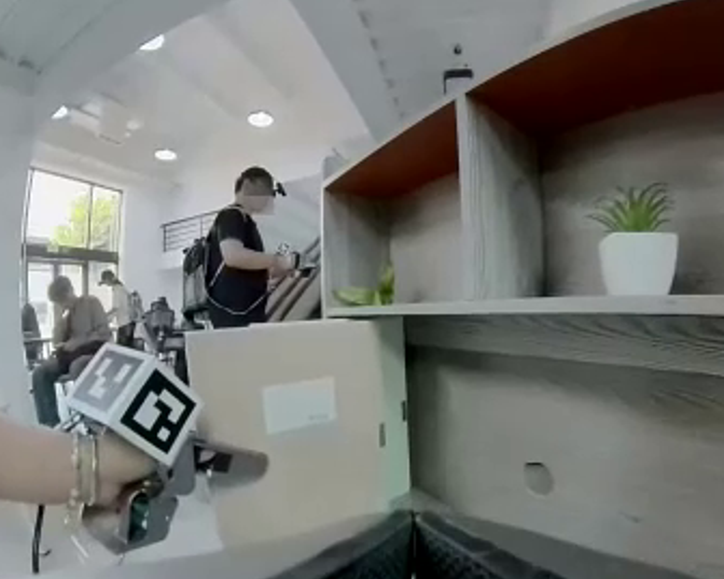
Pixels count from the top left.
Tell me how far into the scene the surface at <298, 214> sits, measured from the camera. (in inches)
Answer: 168.1 in
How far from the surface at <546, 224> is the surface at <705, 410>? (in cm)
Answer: 26.3 cm
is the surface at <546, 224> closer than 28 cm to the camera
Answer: no
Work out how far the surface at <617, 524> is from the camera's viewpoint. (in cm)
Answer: 22.6 cm
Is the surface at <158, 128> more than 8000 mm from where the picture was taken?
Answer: no
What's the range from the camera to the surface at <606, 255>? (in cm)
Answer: 21.0 cm
